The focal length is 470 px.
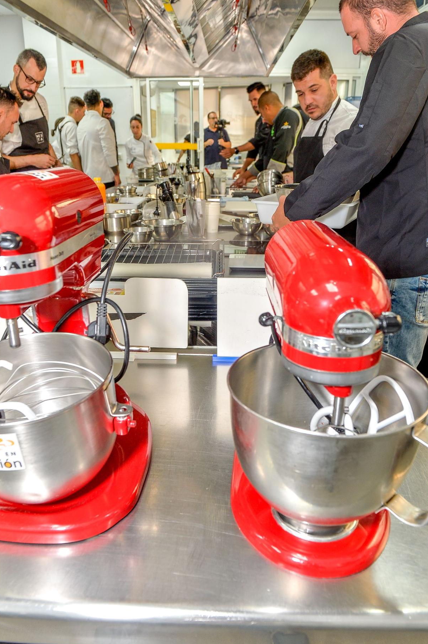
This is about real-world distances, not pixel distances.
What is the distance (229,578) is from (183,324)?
675 mm

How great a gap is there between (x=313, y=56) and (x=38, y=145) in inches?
85.8

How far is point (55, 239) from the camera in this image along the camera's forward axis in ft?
1.92

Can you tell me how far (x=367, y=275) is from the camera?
1.53ft

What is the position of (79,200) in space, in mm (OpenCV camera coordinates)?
(-202, -183, 701)

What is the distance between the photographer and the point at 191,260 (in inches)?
52.4

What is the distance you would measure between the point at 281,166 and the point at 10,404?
3.51 m

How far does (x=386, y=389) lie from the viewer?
0.64 metres

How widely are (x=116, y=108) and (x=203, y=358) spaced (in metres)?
7.61

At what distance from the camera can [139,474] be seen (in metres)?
0.68

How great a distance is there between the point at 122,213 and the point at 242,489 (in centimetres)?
138

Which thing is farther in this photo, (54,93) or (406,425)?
(54,93)

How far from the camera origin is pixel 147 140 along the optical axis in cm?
582

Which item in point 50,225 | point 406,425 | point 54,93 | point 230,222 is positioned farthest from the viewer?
point 54,93

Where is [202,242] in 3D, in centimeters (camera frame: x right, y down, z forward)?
(-4, -27, 157)

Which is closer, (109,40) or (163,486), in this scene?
(163,486)

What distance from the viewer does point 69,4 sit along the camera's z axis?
85.4 inches

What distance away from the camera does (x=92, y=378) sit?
713 millimetres

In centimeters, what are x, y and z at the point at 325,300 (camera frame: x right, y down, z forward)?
(11, -2, 45)

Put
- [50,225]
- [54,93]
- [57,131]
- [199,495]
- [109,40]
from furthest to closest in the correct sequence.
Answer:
[54,93]
[57,131]
[109,40]
[199,495]
[50,225]

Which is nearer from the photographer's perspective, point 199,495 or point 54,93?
point 199,495

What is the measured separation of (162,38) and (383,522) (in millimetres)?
4390

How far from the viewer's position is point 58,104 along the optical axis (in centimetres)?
714
